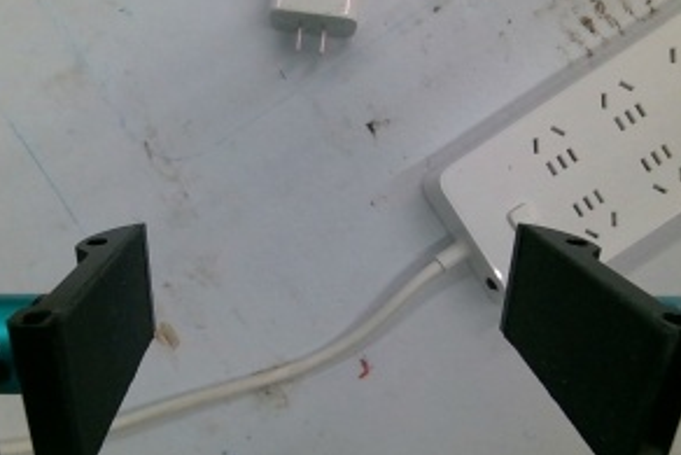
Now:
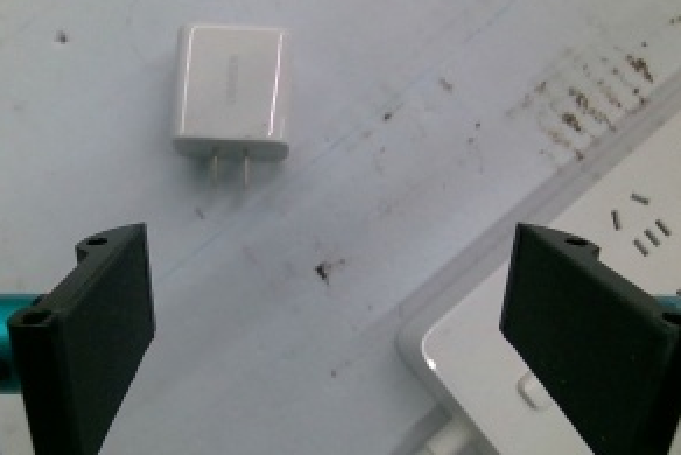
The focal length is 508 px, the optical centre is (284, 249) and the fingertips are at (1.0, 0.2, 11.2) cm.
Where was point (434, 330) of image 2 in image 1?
[451, 168]
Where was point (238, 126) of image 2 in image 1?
[322, 5]
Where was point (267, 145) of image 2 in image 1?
[341, 22]
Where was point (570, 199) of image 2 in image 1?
[570, 82]
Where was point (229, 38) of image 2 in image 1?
out of view
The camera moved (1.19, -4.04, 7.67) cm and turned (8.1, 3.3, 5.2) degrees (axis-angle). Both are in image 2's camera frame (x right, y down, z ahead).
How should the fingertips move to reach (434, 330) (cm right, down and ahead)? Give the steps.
In image 1: (451, 168)
Lens distortion: small
Corrected for the turn = (451, 168) rotated by (-8.1, -3.3, -5.2) degrees = (413, 228)
Disparity in y = 228 − 330 = -102 px
Pixels from centre = 228 − 249 = -21 px
Depth = (focal length × move down − pixels from centre × move ahead) ÷ disparity = (508 × (-4.04) − (-21) × 7.67) ÷ (-102) = (-2052.32 − (-161.07)) ÷ (-102) = -1891.25 ÷ (-102) = 18.5 cm
Right of the camera = (x − centre x) × depth ÷ focal length = (434 − 284) × 18.5 ÷ 508 = 5.5 cm
Down from the camera = (y − centre y) × depth ÷ focal length = (330 − 249) × 18.5 ÷ 508 = 2.9 cm
Offset = (right, down, depth) − fingertips = (5.5, 2.9, 18.5) − (1.0, 0.2, 11.2) = (4.5, 2.7, 7.3) cm
Between the fingers? no
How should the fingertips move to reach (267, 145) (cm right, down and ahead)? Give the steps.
In image 1: (341, 22)
Lens distortion: small
Corrected for the turn = (341, 22) rotated by (-8.1, -3.3, -5.2) degrees = (293, 101)
Disparity in y = 101 − 145 = -44 px
Pixels from centre = 101 − 249 = -148 px
Depth = (focal length × move down − pixels from centre × move ahead) ÷ disparity = (508 × (-4.04) − (-148) × 7.67) ÷ (-44) = (-2052.32 − (-1135.16)) ÷ (-44) = -917.16 ÷ (-44) = 20.8 cm
Right of the camera = (x − centre x) × depth ÷ focal length = (267 − 284) × 20.8 ÷ 508 = -0.7 cm
Down from the camera = (y − centre y) × depth ÷ focal length = (145 − 249) × 20.8 ÷ 508 = -4.3 cm
Offset = (right, down, depth) − fingertips = (-0.7, -4.3, 20.8) − (1.0, 0.2, 11.2) = (-1.7, -4.5, 9.6) cm
Between the fingers? no
